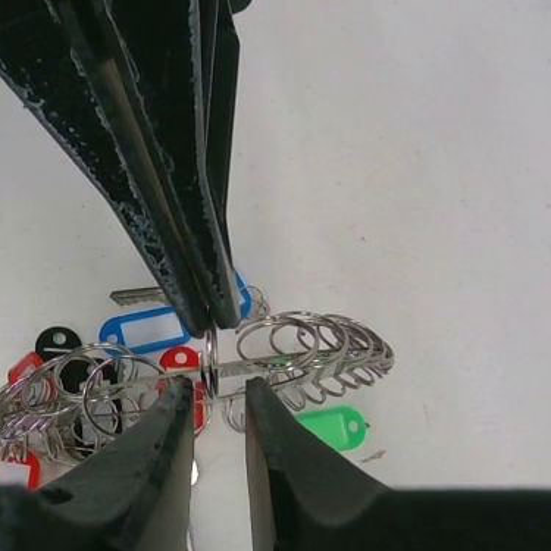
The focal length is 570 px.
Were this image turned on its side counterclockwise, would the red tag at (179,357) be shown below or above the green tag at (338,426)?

below

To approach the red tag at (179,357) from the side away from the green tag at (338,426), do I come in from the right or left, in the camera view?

left

